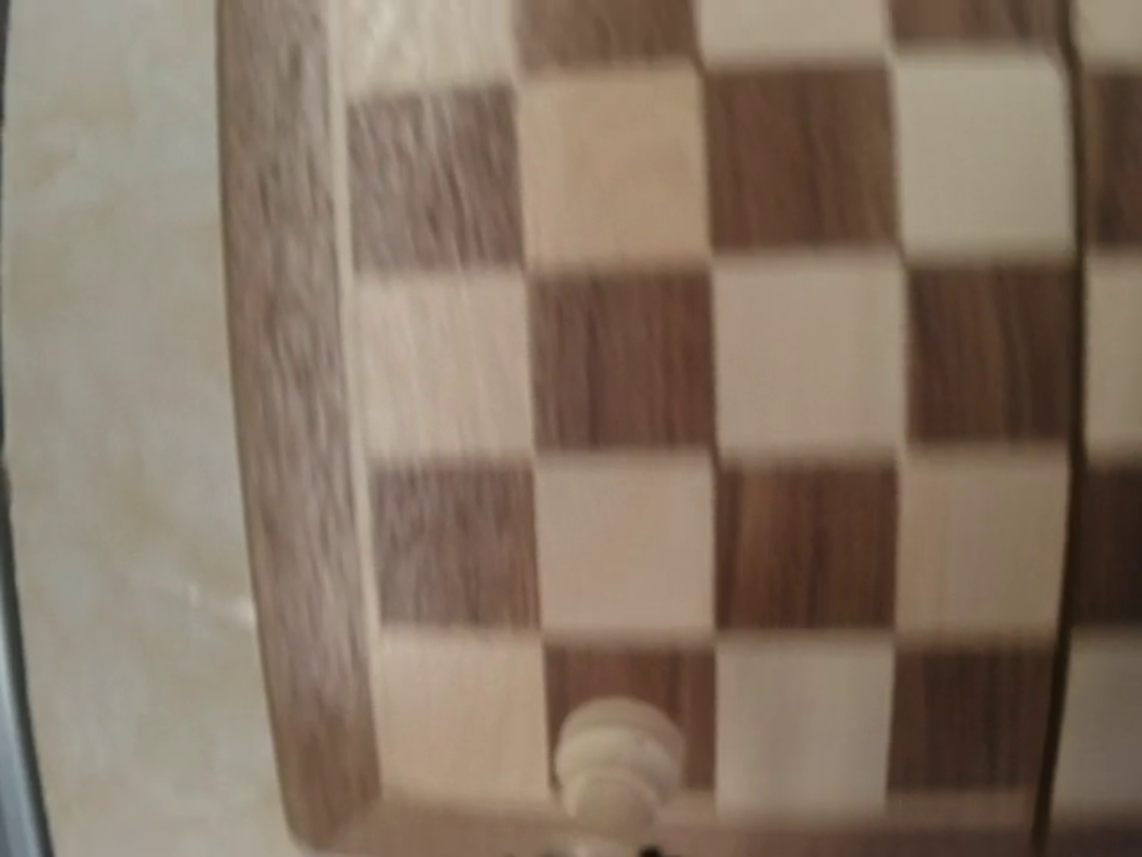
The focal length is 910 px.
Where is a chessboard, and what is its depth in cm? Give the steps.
Position in the image: (655, 316)
Edges: (240, 424), (1075, 407)
Size in the image = sqrt((1075 - 240)^2 + (424 - 407)^2) = 835 px
Real size: about 14.2 cm
Distance from the camera = focal length * real size / size in the image = 910 * 14.2 / 835 = 15.5 cm
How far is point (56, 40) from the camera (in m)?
0.180
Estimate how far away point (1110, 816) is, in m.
0.142
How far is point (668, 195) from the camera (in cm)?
14.0
